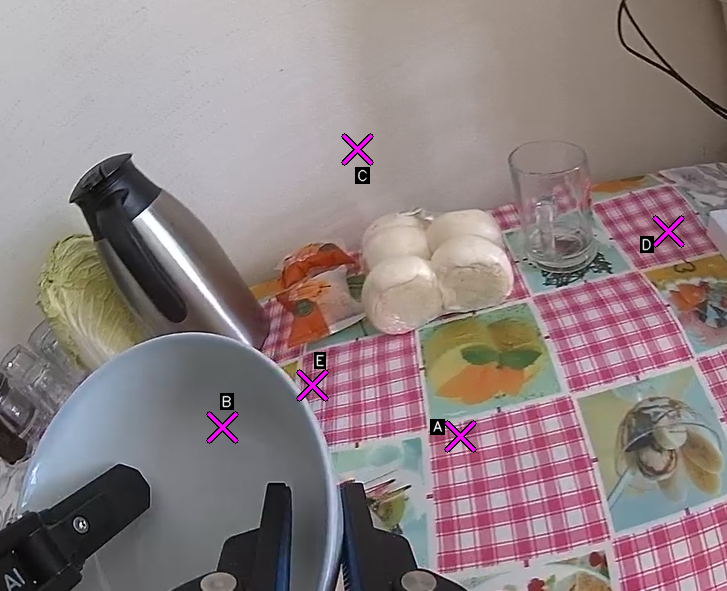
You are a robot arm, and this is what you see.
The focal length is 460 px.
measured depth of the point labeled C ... 56.6 centimeters
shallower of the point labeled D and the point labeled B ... the point labeled B
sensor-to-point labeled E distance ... 44.3 centimeters
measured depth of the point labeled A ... 34.5 centimeters
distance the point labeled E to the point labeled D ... 43.8 centimeters
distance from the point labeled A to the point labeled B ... 25.2 centimeters
